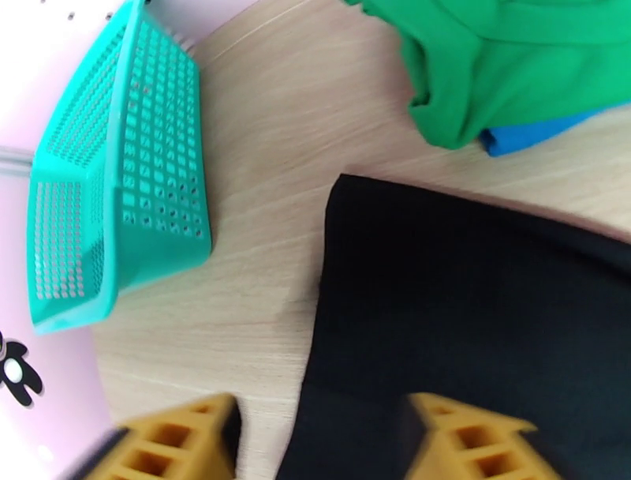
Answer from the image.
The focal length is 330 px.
> Tell me how far it is between the medium-blue shirt @ (513, 138) and the spot at (589, 301). (Unit: cm) Format: JSON
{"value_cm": 8.8}
> What depth would a depth sensor at the camera report for the medium-blue shirt @ (513, 138) (cm)? Format: JSON
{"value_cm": 12.6}
> how far away is the spot at (442, 192) from the camera in this shot
(Unit: cm) Format: JSON
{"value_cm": 16.3}
> Could you tell me how far apart the spot at (420, 379) and the spot at (122, 247) really are (cm)? Format: JSON
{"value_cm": 16.9}
> 6 centimetres: is the spot at (589, 301) farther than that from the camera? Format: JSON
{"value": true}
> Is the spot at (122, 247) less than 30 centimetres from the camera? Format: JSON
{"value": true}
> Does the camera see the spot at (420, 379) at a greater distance than the spot at (100, 34)? Format: JSON
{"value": false}
> Tell me how far into the scene the spot at (492, 382) sits, measured from the camera. (Unit: cm) Format: JSON
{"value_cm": 14.0}
